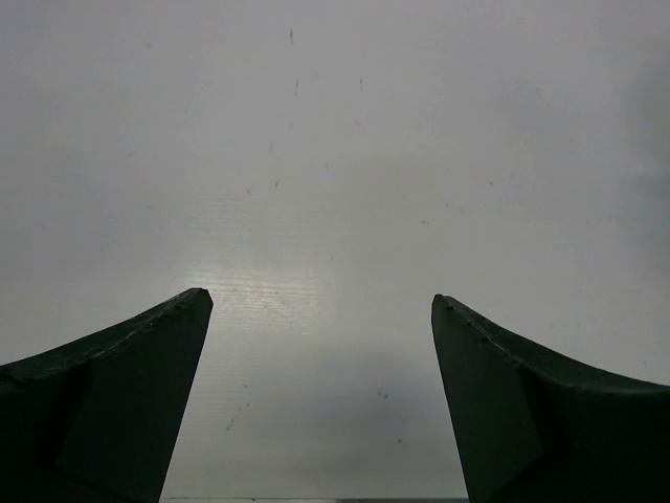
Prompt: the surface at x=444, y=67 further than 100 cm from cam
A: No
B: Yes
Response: A: No

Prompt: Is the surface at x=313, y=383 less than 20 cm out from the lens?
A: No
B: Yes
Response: A: No

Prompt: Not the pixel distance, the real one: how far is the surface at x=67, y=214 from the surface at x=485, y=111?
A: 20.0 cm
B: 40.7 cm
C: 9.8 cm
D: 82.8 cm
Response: B: 40.7 cm

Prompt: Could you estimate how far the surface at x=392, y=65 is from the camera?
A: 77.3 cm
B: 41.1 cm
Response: B: 41.1 cm

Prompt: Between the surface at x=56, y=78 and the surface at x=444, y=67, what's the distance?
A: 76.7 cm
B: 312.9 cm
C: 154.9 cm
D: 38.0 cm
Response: D: 38.0 cm

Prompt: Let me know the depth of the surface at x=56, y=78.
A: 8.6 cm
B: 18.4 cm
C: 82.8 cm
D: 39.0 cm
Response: D: 39.0 cm

